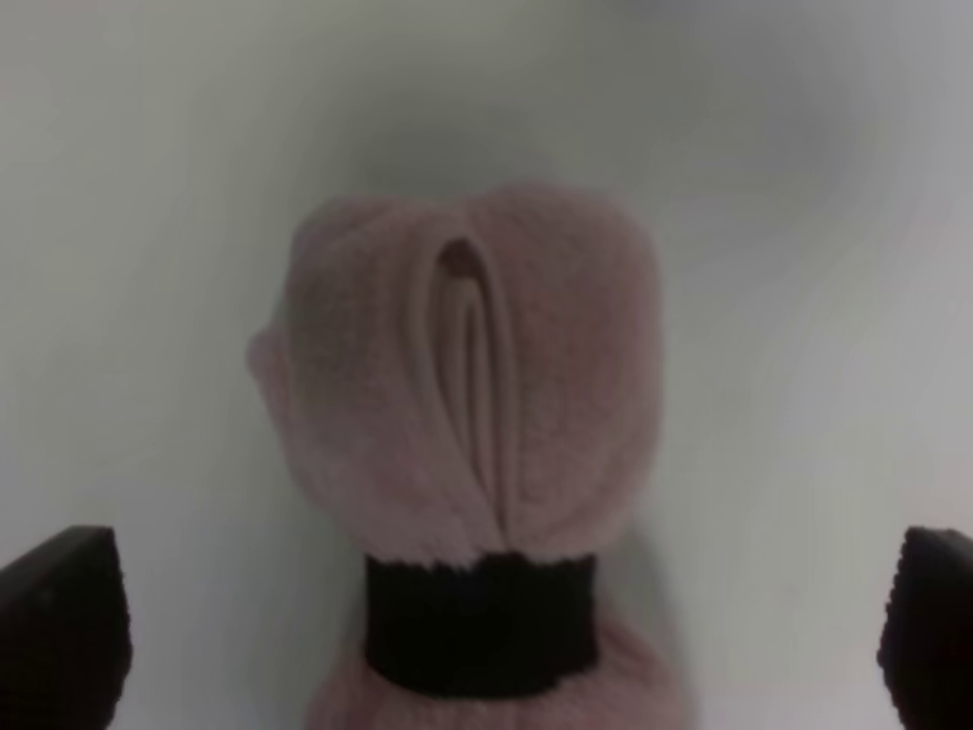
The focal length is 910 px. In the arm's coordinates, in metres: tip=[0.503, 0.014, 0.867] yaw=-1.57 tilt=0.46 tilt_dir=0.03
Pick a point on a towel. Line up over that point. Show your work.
Towel: at (473, 382)
Going straight down, the gripper lands at: (510, 538)
Offset right in the image: about -0.007 m
Offset up in the image: about 0.032 m
Image right, in the arm's axes = (cos(yaw), sin(yaw)) = (cos(-1.57), sin(-1.57)) = (0.001, -1.000)
Image up, in the arm's axes = (-sin(yaw), cos(yaw)) = (1.000, 0.001)
Move = offset right * image right + offset up * image up = -0.007 * (0.001, -1.000) + 0.032 * (1.000, 0.001) = (0.032, 0.007) m
New position = tip + move = (0.503, 0.014) + (0.032, 0.007) = (0.535, 0.021) m
Length of the move = sqrt(0.032^2 + 0.007^2) = 0.033 m
Lined up already (within 0.02 m)? 0.033 >= 0.02, so no
